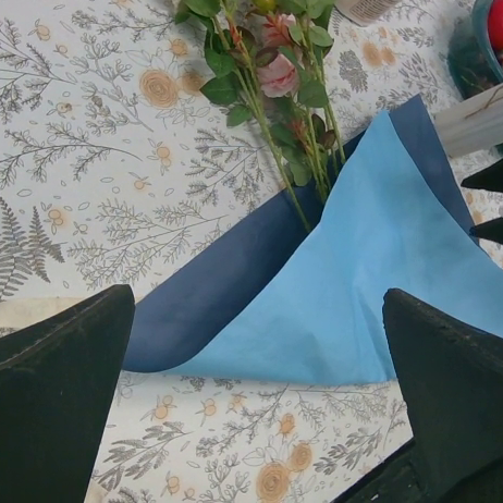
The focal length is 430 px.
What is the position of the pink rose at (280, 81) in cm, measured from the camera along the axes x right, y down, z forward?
(2.1, -17.7, 45.7)

